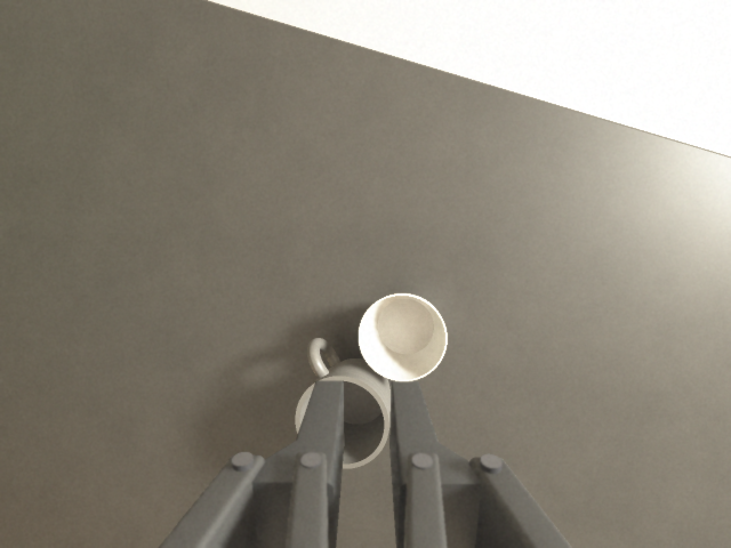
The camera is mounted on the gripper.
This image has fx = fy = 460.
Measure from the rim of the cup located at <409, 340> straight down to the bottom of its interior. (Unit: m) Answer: 0.044
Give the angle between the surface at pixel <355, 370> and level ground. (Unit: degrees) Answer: 87
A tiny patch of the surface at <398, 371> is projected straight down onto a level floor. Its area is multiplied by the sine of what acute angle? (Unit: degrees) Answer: 9
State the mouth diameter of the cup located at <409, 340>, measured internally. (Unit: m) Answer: 0.066
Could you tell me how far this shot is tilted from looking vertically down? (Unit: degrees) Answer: 9
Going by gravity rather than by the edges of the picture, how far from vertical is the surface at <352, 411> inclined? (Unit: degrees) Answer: 90
